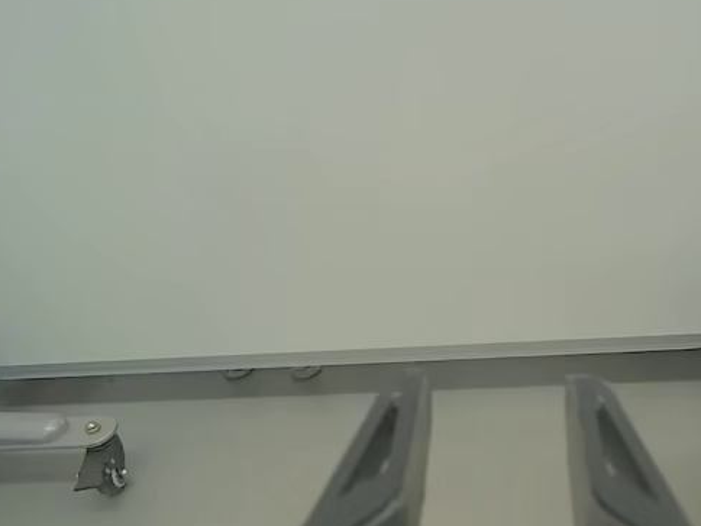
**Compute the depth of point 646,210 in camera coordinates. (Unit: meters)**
Looks like 0.67 m.

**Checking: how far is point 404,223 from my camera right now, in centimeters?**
Estimated at 73 cm.

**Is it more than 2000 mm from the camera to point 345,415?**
No

